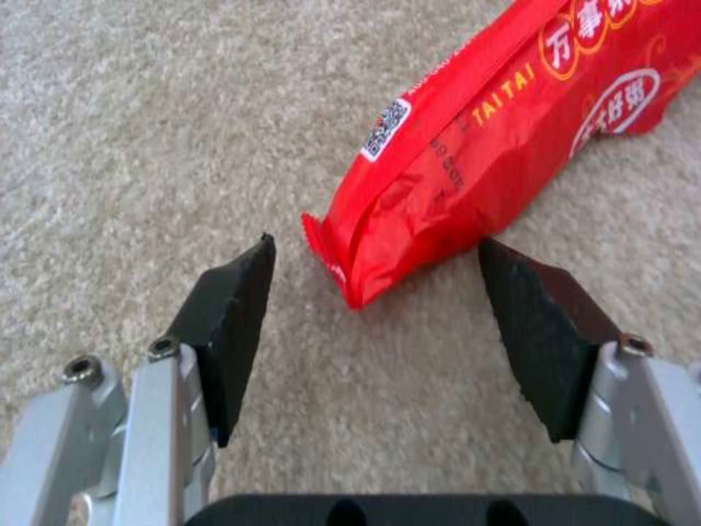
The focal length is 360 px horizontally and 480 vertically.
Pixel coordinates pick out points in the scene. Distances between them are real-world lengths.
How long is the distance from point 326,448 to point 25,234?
0.499 ft

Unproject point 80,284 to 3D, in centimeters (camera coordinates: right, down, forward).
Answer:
(-10.8, 0.6, 13.8)

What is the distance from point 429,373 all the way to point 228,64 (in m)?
0.166

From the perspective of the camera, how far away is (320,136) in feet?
0.539

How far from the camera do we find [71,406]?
66 mm

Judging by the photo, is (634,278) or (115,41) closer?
(634,278)

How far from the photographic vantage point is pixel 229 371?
86mm

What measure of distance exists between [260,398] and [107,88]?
0.174 metres

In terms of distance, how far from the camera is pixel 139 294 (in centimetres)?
13.4

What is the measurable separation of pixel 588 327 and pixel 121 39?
269mm

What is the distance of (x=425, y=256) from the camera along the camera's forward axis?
0.377 feet

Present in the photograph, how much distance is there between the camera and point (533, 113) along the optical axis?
122mm

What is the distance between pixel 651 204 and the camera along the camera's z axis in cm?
13.4

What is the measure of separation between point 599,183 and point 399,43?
108mm

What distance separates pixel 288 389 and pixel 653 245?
0.135m

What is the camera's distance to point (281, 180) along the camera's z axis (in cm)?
15.5

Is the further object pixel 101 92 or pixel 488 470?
pixel 101 92

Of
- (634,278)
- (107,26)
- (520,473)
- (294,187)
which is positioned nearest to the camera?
(520,473)

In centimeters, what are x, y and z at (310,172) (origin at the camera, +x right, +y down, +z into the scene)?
(-1.8, -3.0, 15.5)

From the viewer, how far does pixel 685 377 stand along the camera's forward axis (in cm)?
6.7

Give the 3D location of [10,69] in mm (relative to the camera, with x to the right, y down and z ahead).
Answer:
(-211, -90, 216)

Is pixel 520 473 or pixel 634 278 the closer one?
pixel 520 473

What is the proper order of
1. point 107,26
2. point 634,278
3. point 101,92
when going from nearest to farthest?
point 634,278 < point 101,92 < point 107,26
